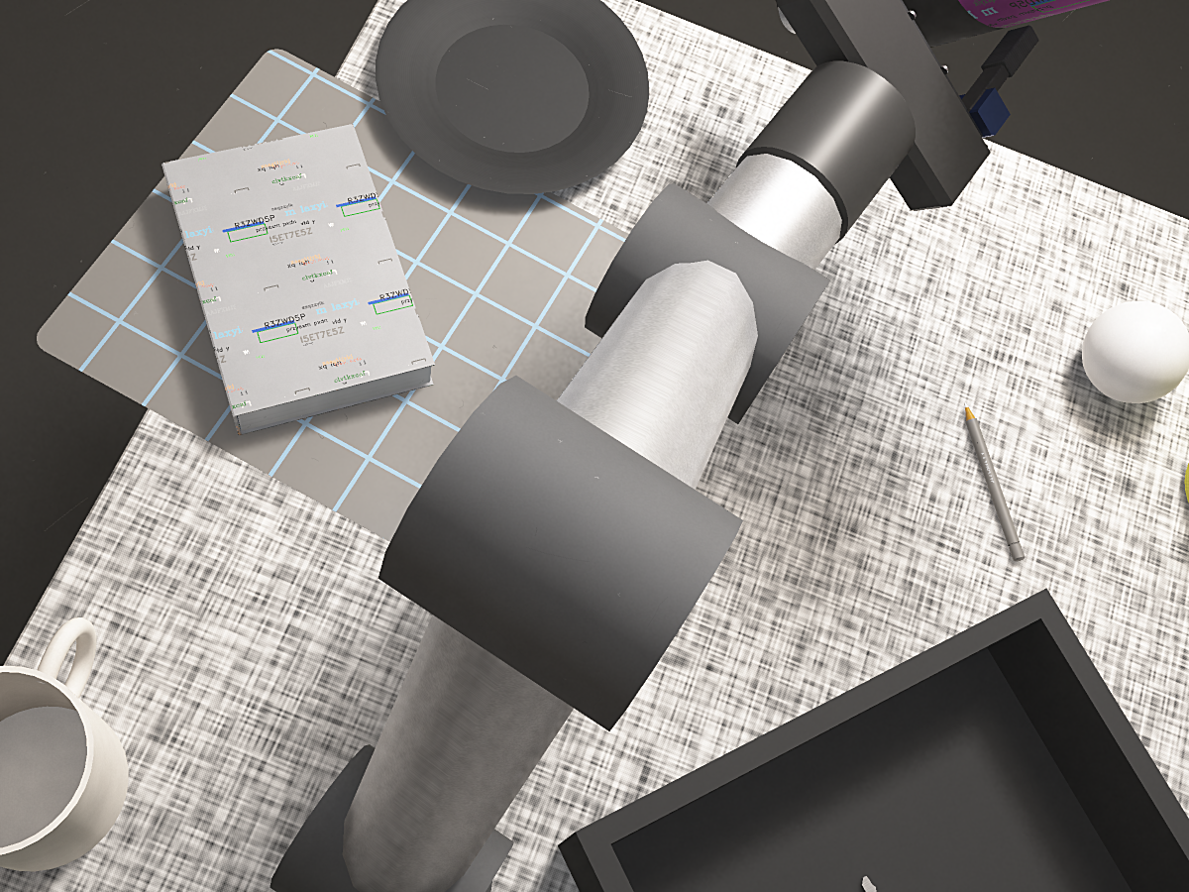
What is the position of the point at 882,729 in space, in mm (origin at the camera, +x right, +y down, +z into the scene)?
(169, 167, 774)

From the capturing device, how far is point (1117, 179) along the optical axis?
1817mm

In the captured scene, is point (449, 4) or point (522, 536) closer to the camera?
point (522, 536)

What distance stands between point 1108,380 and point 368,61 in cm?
53.4

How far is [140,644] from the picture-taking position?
73.3 centimetres

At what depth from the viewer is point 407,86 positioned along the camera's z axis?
2.892 ft

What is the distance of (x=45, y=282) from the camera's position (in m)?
1.532

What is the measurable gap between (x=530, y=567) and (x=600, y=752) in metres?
0.396

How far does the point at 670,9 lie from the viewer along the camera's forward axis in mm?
1814

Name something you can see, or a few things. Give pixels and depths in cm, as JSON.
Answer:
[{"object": "book", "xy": [297, 278], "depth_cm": 79.7}, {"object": "plate", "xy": [513, 89], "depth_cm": 90.2}]

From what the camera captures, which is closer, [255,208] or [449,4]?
[255,208]

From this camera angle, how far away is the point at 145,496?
76.5 cm

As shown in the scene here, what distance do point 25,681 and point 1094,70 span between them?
1.714m

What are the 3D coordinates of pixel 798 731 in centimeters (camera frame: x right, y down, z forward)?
(10.7, 15.0, 69.2)

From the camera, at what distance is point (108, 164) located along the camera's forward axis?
160.1cm

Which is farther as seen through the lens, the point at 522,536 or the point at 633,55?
the point at 633,55

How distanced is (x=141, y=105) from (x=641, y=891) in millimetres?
1277

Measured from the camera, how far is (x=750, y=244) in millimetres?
585
